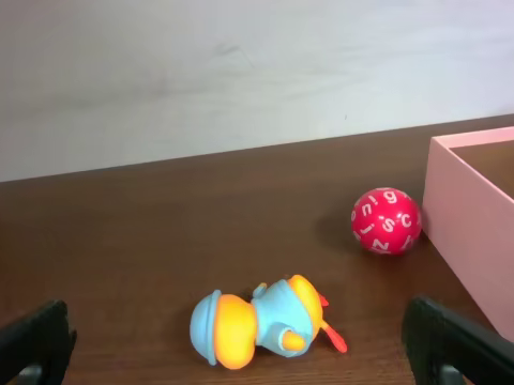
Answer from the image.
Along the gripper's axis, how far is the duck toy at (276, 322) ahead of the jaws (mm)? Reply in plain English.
The forward offset of the duck toy at (276, 322) from the gripper's fingertips along the gripper's axis is 112mm.
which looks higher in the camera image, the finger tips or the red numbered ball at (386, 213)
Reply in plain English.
The red numbered ball at (386, 213) is higher in the camera image.
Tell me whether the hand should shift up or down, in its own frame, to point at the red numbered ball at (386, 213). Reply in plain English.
In gripper coordinates, the vertical direction toward the red numbered ball at (386, 213) is down.
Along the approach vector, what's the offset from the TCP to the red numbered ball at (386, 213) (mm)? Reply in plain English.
The along-axis distance from the fingertips to the red numbered ball at (386, 213) works out to 208mm.
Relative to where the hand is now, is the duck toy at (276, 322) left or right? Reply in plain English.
Measured against the claw, the duck toy at (276, 322) lies right.
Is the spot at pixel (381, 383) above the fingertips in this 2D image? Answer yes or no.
No.
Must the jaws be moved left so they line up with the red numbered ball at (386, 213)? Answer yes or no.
no
